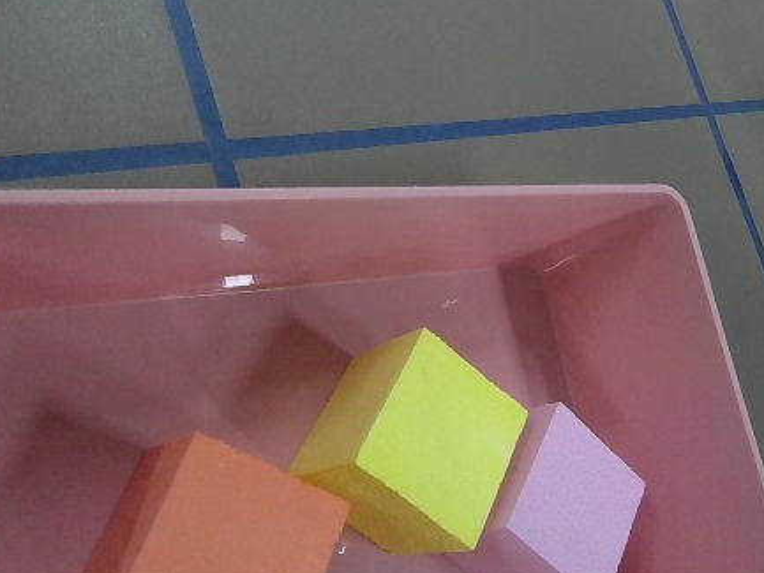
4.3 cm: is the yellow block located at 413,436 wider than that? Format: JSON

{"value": true}

